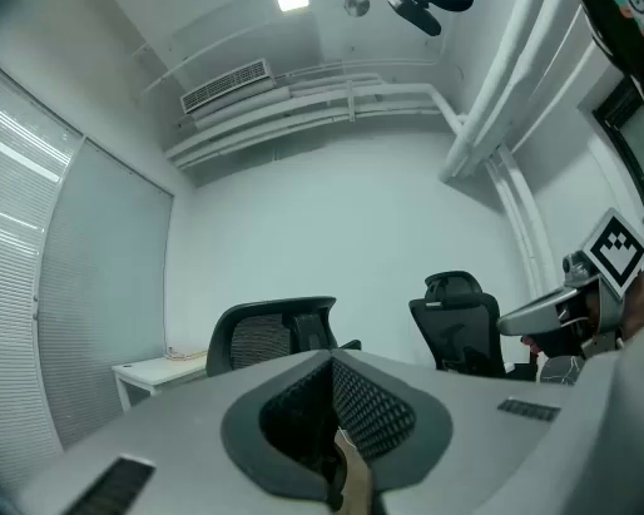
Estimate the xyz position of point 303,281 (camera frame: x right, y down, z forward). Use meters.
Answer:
(-0.148, 0.193, 1.514)

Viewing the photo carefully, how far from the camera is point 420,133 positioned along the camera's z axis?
1.650 metres

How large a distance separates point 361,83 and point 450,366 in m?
2.164

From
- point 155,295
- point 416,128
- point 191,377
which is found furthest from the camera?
point 416,128

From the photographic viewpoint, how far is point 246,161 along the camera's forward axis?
77.67 inches

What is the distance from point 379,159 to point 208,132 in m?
1.676

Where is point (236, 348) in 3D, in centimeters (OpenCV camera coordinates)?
(-16.7, 17.8, 33.1)

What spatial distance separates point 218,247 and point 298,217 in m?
0.867

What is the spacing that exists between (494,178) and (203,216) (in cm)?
281.9

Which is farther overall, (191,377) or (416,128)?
(416,128)

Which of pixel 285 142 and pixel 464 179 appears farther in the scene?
pixel 285 142

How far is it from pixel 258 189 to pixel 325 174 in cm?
69.4

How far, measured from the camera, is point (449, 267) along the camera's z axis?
131.8 centimetres

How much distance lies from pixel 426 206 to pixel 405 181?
30.5 centimetres

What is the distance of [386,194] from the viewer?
155.6cm

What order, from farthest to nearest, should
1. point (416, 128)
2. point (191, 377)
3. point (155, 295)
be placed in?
point (416, 128), point (155, 295), point (191, 377)

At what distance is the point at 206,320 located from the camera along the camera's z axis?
160.3 cm

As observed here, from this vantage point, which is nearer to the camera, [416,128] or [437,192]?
[437,192]

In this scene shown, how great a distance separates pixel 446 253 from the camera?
134.5 centimetres

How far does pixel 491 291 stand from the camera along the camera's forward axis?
1198 mm

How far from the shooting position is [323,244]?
155.5 cm

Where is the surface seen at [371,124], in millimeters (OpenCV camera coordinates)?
(538, -1469, 1783)

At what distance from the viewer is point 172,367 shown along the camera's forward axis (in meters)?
0.955
